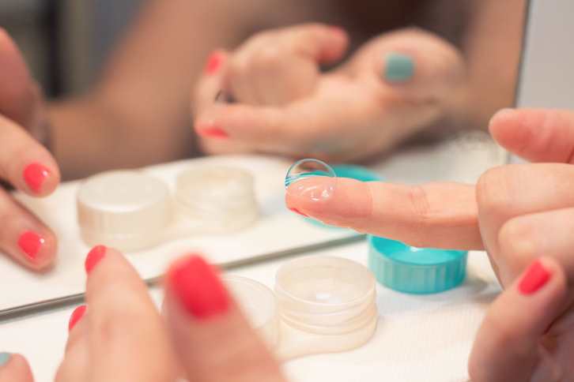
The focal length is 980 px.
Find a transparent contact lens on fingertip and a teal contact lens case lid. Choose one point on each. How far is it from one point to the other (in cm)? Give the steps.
Transparent contact lens on fingertip: pixel (311, 172), depth ≈ 27.9 cm
Teal contact lens case lid: pixel (415, 267), depth ≈ 28.3 cm
Gap across the image ≈ 4.1 cm
Depth gap = 28.3 - 27.9 = 0.4 cm
Distance = sqrt(gap across the image^2 + depth gap^2) = sqrt(4.1^2 + 0.4^2) = 4.1 cm
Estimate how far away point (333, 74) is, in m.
0.37
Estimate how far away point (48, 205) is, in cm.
32.2
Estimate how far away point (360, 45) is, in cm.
37.5
